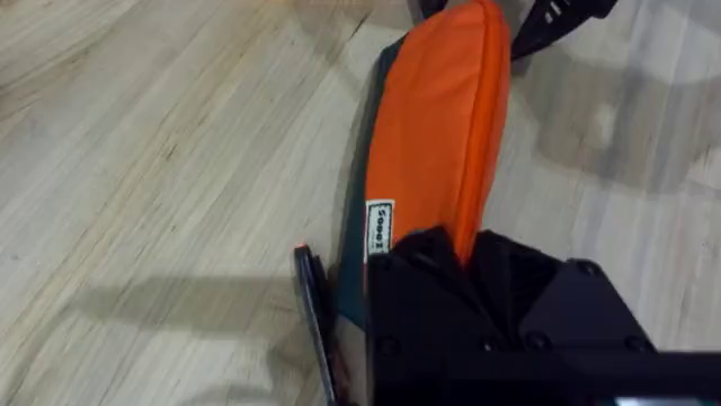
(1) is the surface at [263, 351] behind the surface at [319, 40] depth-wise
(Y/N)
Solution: N
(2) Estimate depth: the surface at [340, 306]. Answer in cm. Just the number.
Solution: 24.8
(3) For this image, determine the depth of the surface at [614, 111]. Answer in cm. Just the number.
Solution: 37.1
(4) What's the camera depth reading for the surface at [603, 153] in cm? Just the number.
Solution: 35.4
